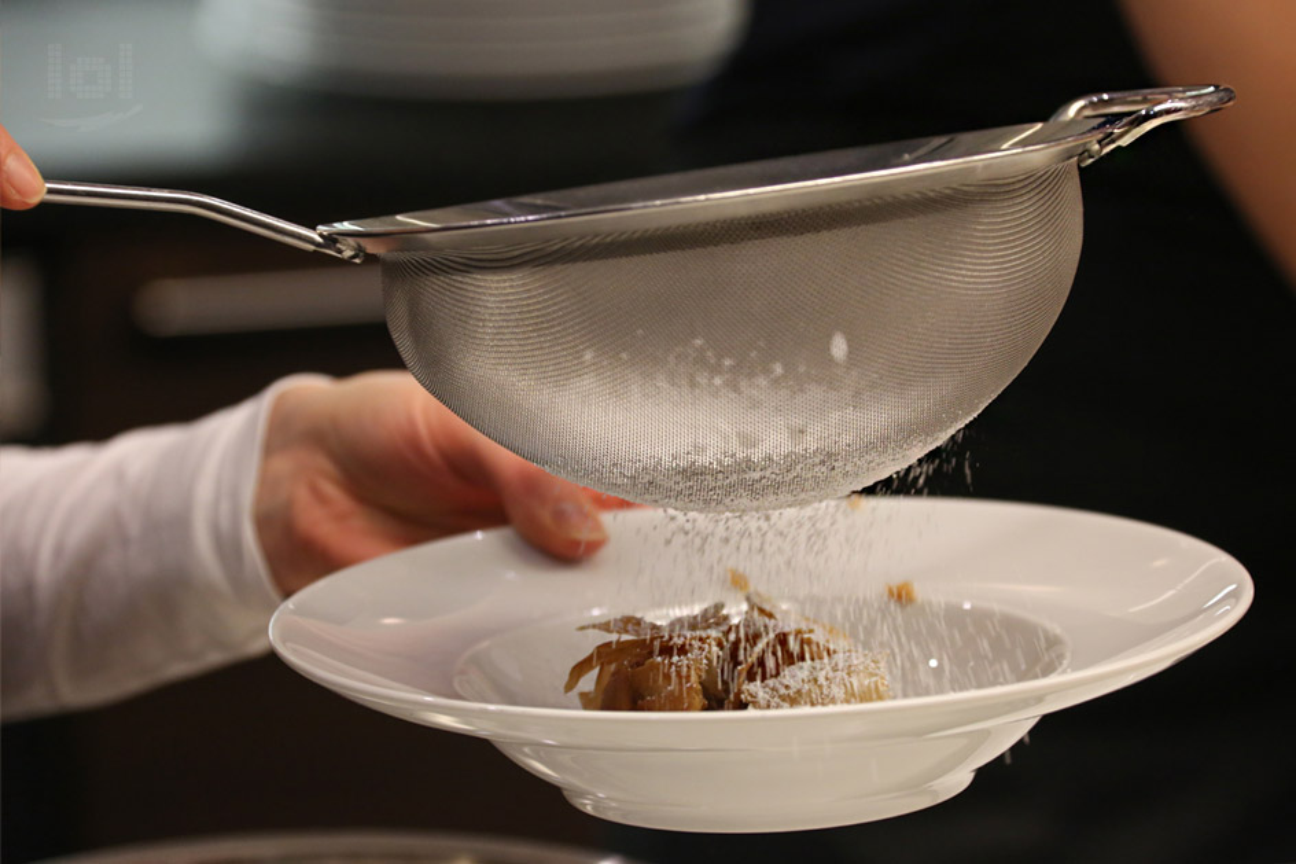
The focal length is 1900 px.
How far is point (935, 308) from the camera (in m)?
0.51
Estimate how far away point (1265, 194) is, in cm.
69.0
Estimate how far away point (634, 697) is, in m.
0.50
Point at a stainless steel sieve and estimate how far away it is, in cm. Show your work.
Location: (739, 301)
Edges: (63, 202), (1233, 95)
Span in the image = √((1233 - 63)² + (202 - 95)²) = 1175 px
True span ≈ 31.4 cm
Depth = focal length · true span / span in the image = 1900 · 31.4 / 1175 = 50.8 cm
